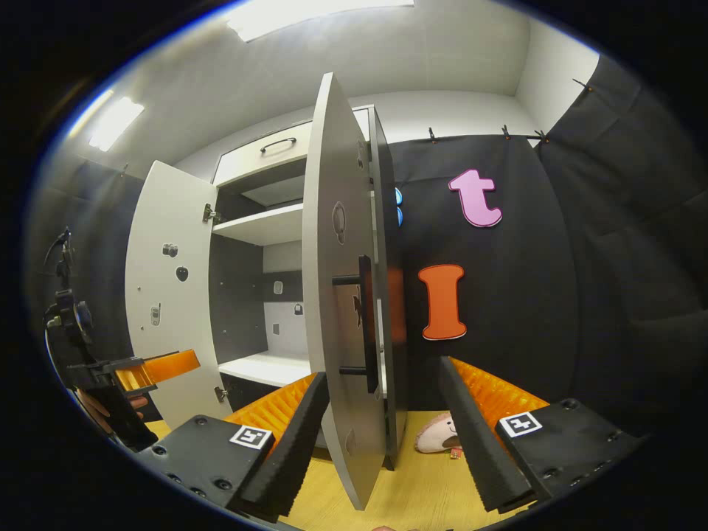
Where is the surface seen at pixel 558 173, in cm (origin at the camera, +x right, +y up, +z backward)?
(67.0, 36.1, -50.7)

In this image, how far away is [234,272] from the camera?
61.7 cm

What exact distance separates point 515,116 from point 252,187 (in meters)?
1.84

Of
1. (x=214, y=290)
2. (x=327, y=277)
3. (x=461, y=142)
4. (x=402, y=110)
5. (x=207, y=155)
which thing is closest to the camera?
(x=327, y=277)

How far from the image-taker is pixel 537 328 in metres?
0.51

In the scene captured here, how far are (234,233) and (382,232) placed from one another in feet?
1.38

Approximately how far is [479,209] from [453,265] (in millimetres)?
220

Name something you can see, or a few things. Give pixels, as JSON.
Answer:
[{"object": "wooden floor", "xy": [417, 493]}]

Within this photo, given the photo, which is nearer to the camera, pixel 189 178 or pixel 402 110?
pixel 189 178

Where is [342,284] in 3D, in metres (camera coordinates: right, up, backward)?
(-0.010, -0.018, -0.201)

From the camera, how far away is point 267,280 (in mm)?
713

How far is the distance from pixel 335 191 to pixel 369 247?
0.15m

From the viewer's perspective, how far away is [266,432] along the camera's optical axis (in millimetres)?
65

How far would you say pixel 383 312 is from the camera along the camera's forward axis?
37.7cm

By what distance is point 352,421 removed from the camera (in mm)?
205

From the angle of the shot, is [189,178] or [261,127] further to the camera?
[261,127]

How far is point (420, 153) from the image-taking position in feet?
2.50

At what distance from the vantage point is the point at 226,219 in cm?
59.1
